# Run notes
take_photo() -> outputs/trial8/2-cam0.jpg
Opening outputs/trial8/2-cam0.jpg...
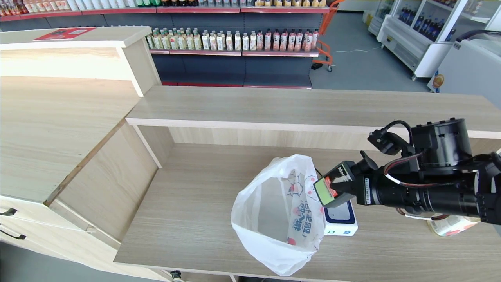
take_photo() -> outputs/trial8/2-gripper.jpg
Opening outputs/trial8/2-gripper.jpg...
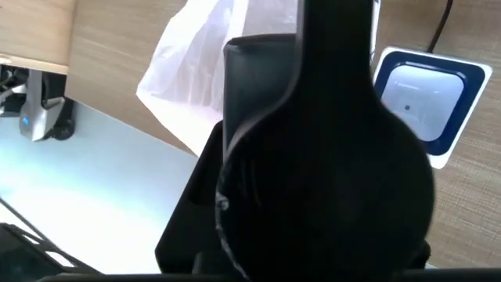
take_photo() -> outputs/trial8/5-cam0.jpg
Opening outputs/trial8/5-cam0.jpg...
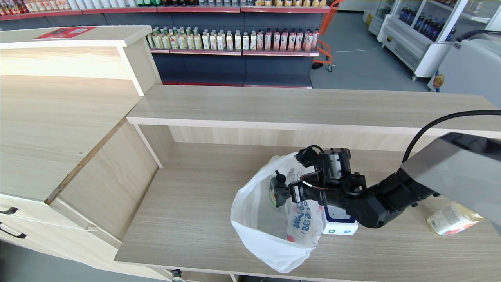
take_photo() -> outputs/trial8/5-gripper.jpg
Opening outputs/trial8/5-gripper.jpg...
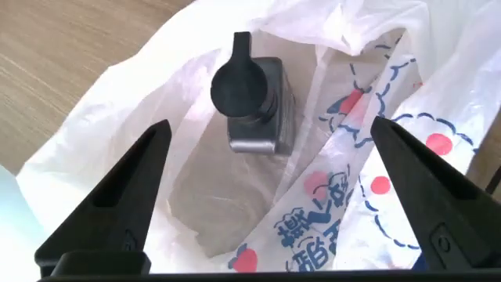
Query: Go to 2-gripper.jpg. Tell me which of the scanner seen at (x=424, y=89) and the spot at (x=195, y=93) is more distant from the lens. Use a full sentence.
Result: Of the scanner seen at (x=424, y=89) and the spot at (x=195, y=93), the one sitting further away is the spot at (x=195, y=93).
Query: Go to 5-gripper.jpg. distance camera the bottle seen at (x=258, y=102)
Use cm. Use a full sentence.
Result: The bottle seen at (x=258, y=102) appears at a camera distance of 12 centimeters.
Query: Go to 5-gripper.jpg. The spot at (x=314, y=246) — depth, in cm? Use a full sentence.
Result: The distance between the lens and the spot at (x=314, y=246) is 22 centimeters.
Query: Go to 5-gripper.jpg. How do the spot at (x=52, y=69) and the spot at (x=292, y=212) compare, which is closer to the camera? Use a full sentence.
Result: For the spot at (x=52, y=69) versus the spot at (x=292, y=212), closer to the camera is the spot at (x=292, y=212).
